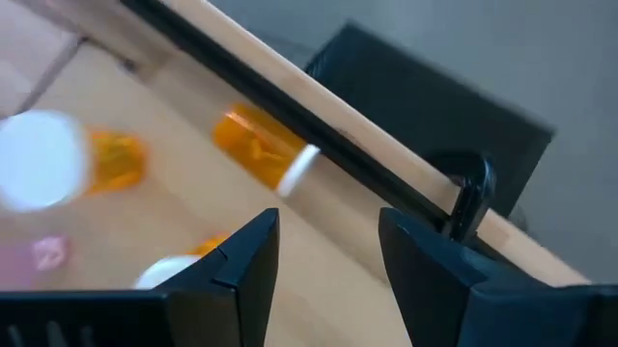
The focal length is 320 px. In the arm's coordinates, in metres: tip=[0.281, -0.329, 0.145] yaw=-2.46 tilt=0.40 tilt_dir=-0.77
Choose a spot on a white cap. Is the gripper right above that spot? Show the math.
White cap: at (43, 143)
Going straight down, the gripper lands at: (330, 205)
Gap right in the picture ≈ -0.194 m
Gap up in the picture ≈ 0.044 m
Picture right, in the arm's axes = (cos(yaw), sin(yaw)) = (cos(-2.46), sin(-2.46)) = (-0.777, -0.630)
Picture up, in the arm's axes = (-sin(yaw), cos(yaw)) = (0.630, -0.777)
Move = gap right · picture right + gap up · picture up = -0.194 · (-0.777, -0.630) + 0.044 · (0.630, -0.777) = (0.178, 0.088) m
Goal = tip + move = (0.281, -0.329) + (0.178, 0.088) = (0.459, -0.241) m
Length of the move = √(0.178² + 0.088²) = 0.199 m
Lined up (within 0.02 m)? 0.199 ≥ 0.02, so no
